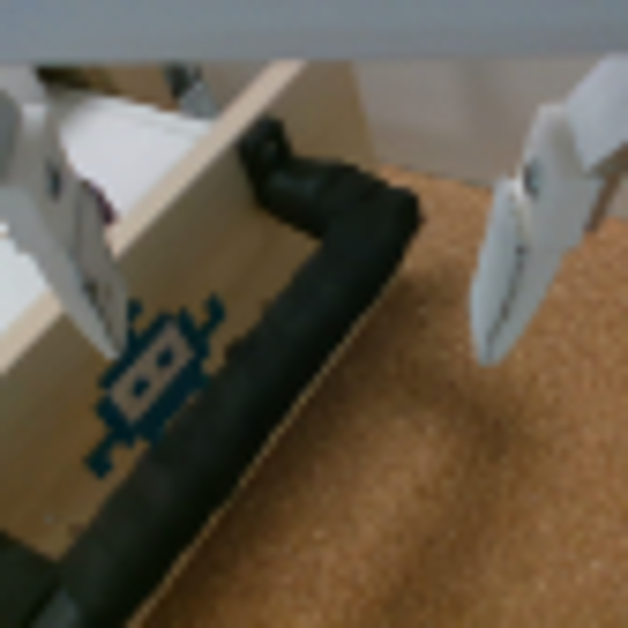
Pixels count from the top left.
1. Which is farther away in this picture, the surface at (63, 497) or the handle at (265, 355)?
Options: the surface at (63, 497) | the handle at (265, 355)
the surface at (63, 497)
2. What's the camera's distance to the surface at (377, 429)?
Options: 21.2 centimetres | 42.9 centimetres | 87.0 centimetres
42.9 centimetres
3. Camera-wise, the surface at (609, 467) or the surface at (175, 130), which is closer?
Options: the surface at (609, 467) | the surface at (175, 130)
the surface at (609, 467)
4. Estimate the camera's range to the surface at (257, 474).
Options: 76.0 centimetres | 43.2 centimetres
43.2 centimetres
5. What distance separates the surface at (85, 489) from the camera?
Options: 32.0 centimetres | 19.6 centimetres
32.0 centimetres
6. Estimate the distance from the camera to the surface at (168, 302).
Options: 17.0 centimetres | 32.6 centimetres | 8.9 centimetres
32.6 centimetres
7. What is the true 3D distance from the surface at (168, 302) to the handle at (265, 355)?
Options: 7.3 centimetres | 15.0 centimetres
7.3 centimetres
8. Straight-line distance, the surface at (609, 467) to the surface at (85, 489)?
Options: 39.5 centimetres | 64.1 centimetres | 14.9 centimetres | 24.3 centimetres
24.3 centimetres
